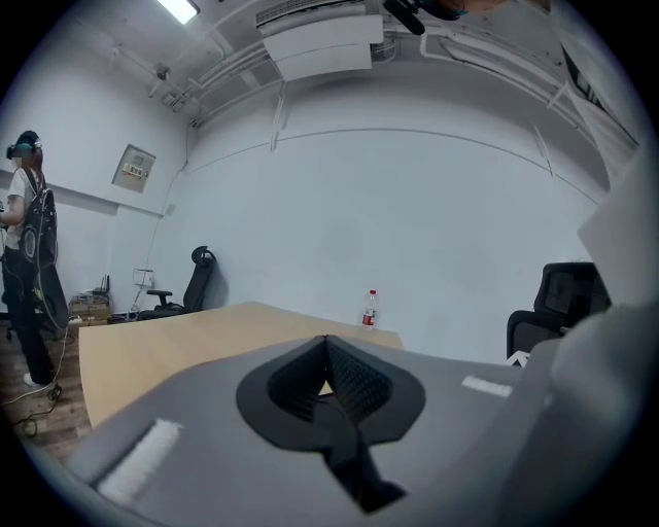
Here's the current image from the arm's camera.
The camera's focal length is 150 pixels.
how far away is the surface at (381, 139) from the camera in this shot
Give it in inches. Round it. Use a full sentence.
The distance from the camera to the surface at (381, 139) is 38 in.
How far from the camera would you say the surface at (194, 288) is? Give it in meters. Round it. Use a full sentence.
The surface at (194, 288) appears at a camera distance of 1.11 m.
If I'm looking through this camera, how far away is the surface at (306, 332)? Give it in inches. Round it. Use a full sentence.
From where the picture was taken, the surface at (306, 332) is about 28 in away.
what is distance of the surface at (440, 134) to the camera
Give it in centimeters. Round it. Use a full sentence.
The camera is separated from the surface at (440, 134) by 85 cm.
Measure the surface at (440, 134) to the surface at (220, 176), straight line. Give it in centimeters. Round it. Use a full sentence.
In the real scene, the surface at (440, 134) and the surface at (220, 176) are separated by 211 cm, point to point.
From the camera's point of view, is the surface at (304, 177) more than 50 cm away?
yes
